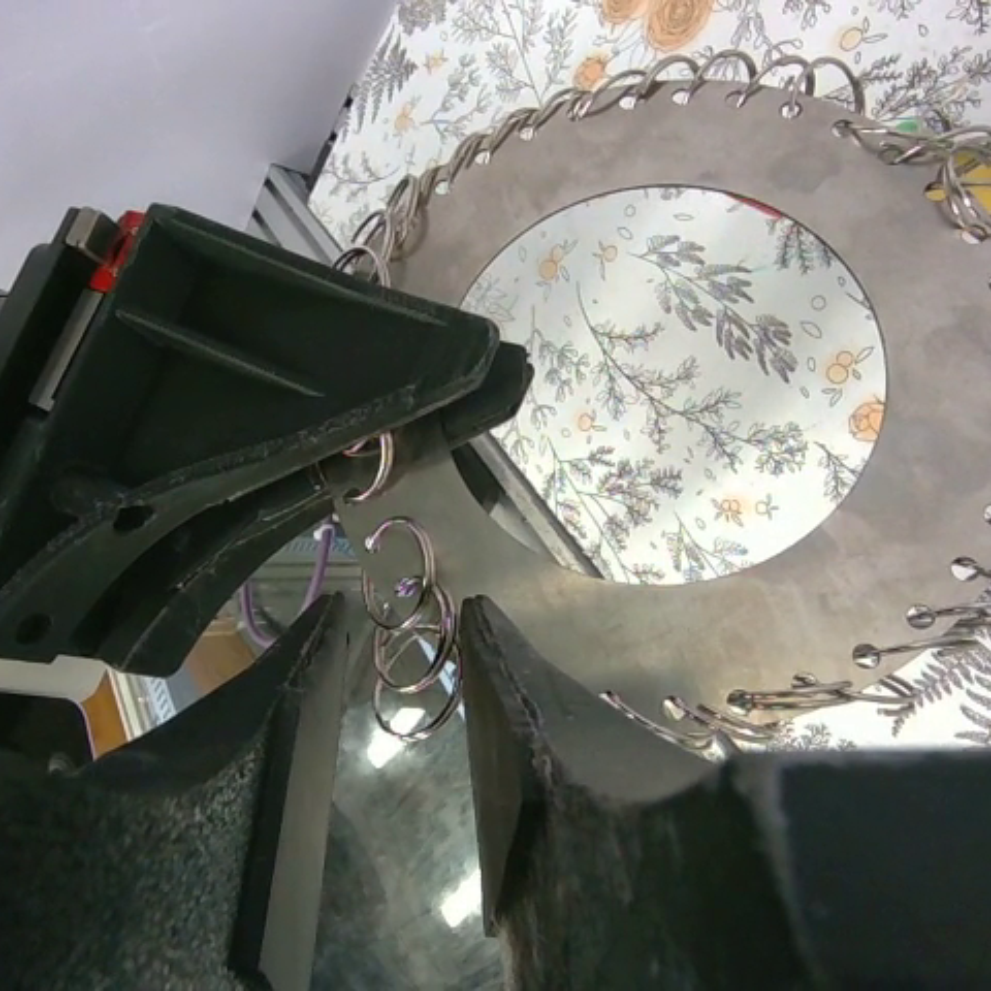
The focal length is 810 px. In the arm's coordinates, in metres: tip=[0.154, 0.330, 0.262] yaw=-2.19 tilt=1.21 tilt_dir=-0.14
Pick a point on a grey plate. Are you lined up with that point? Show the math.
Grey plate: at (783, 618)
Going straight down, the gripper lands at: (918, 595)
Offset right in the picture ≈ 0.048 m, ignoring height (the point only appears left of the landing spot because of the viewpoint)
Offset up in the picture ≈ -0.002 m
Picture right, in the arm's axes = (cos(yaw), sin(yaw)) = (cos(-2.19), sin(-2.19)) = (-0.580, -0.814)
Picture up, in the arm's axes = (-sin(yaw), cos(yaw)) = (0.814, -0.580)
Move = offset right × picture right + offset up × picture up = 0.048 × (-0.580, -0.814) + (-0.002) × (0.814, -0.580) = (-0.029, -0.038) m
New position = tip + move = (0.154, 0.330) + (-0.029, -0.038) = (0.125, 0.292) m
Length of the move = √((-0.029)² + (-0.038)²) = 0.048 m
Lined up (within 0.02 m)? 0.048 ≥ 0.02, so no
